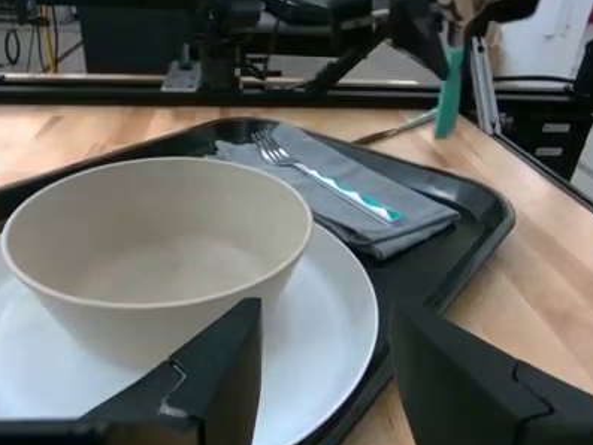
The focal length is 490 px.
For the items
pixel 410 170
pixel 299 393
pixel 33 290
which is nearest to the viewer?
pixel 33 290

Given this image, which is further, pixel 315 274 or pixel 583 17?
pixel 583 17

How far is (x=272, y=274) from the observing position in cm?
22.9

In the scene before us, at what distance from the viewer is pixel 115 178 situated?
321mm

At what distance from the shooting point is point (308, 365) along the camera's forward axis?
0.877ft

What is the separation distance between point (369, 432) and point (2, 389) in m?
0.19

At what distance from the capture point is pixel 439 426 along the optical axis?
3.15 inches

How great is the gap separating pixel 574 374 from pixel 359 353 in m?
0.14

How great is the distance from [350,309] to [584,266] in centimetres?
22.7

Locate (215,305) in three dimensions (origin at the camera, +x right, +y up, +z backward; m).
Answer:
(-0.036, -0.037, -0.216)

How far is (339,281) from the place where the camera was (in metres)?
0.32

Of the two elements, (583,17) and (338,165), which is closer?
(338,165)

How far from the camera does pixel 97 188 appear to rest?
12.32 inches

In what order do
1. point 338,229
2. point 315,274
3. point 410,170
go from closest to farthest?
point 315,274, point 338,229, point 410,170

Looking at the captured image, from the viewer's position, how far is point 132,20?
56.56 inches

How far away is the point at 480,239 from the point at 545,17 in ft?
12.59

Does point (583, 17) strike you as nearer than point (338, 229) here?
No

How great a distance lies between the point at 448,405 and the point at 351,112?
692 millimetres

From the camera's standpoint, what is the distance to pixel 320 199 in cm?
44.0

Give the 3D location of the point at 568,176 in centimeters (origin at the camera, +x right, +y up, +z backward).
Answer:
(47.7, 8.0, -86.1)

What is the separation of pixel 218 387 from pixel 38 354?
0.24m

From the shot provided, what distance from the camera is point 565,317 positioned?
0.34 meters

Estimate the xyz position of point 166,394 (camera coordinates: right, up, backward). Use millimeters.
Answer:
(-17, -23, -62)
